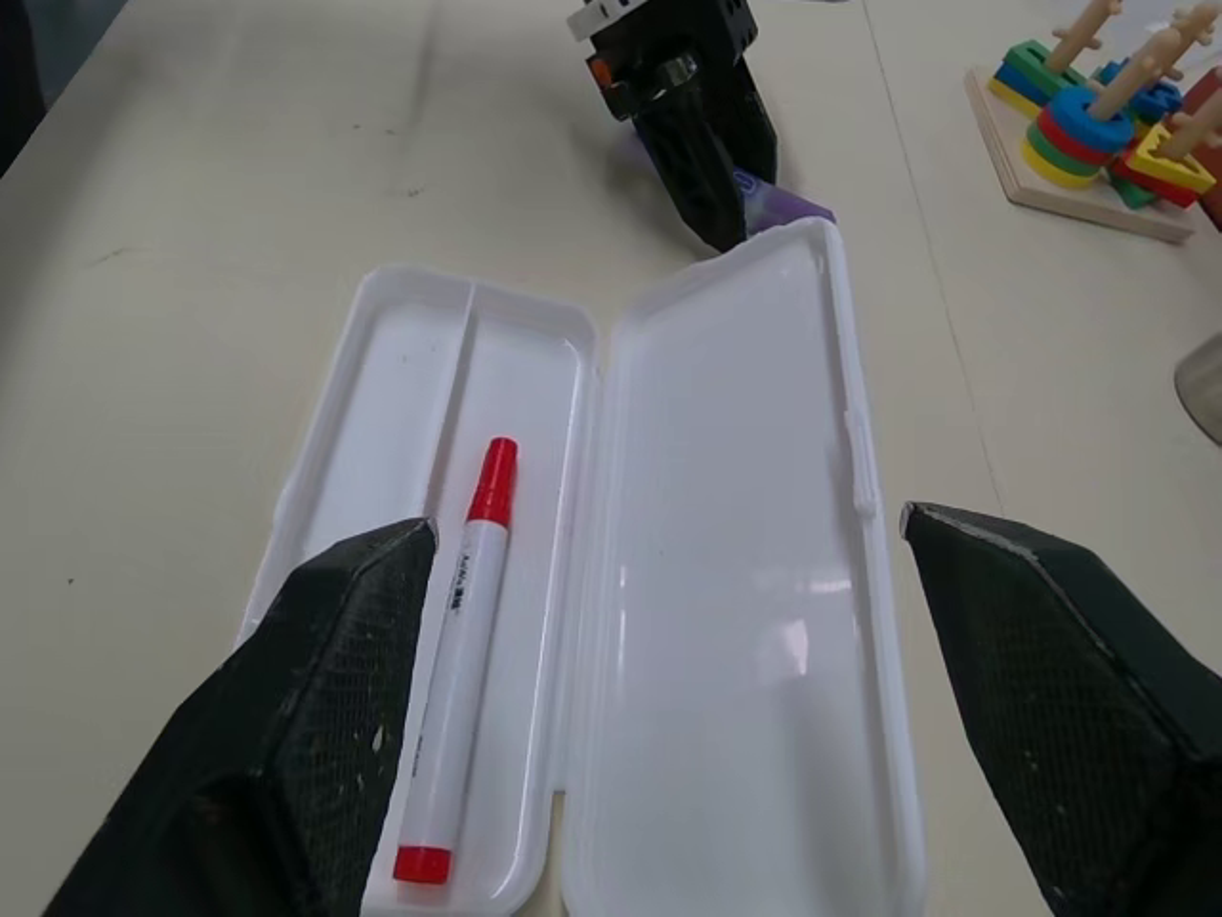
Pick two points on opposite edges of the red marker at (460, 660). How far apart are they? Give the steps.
Real size ≈ 1.4 cm
Edges: (437, 656), (486, 666)
Size in pixels = √((486 - 437)² + (666 - 656)²) = 50 px
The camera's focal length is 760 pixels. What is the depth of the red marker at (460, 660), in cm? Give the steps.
Distance from the camera = focal length × real size / size in pixels = 760 × 1.4 / 50 = 21.3 cm
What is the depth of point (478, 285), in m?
0.287
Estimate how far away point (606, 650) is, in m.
0.221
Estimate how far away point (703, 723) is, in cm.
18.6
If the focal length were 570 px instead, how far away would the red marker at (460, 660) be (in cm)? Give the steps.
Distance from the camera = focal length × real size / size in pixels = 570 × 1.4 / 50 = 16.0 cm
